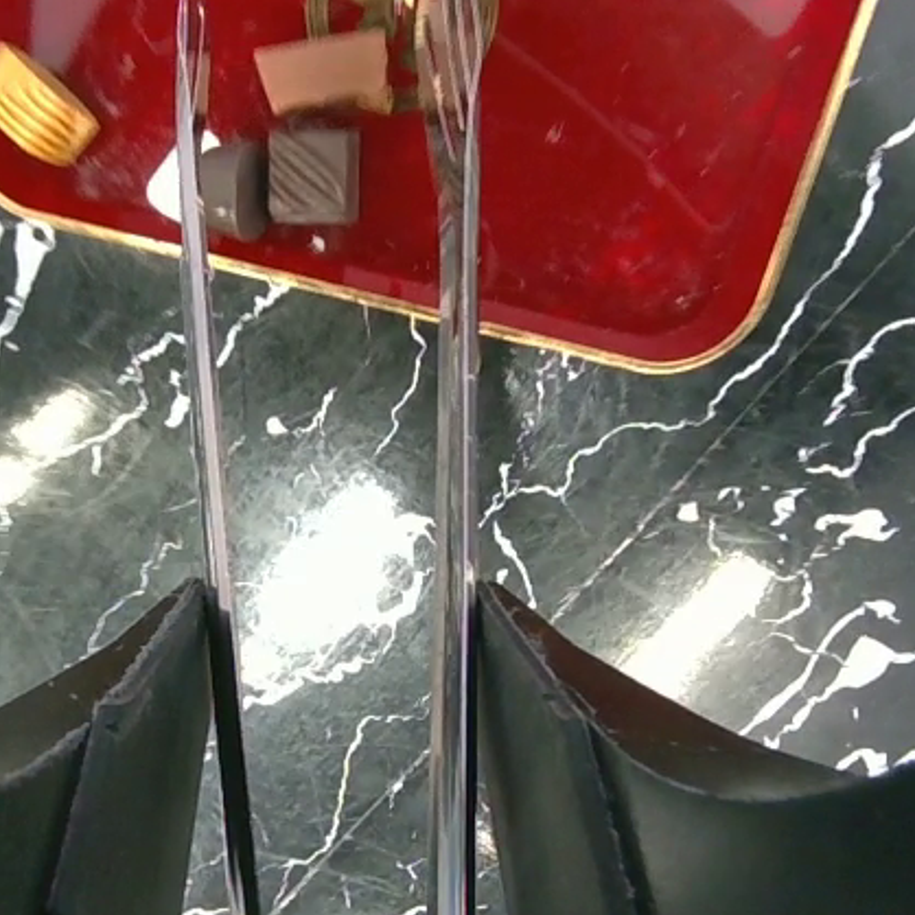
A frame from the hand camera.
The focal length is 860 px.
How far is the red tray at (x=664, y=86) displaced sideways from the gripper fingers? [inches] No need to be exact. 4in to the right
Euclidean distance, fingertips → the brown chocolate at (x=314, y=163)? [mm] around 145mm
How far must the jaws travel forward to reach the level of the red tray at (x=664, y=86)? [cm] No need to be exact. around 16cm
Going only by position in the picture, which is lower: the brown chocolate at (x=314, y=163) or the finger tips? the finger tips
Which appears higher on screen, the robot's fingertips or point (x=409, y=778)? the robot's fingertips
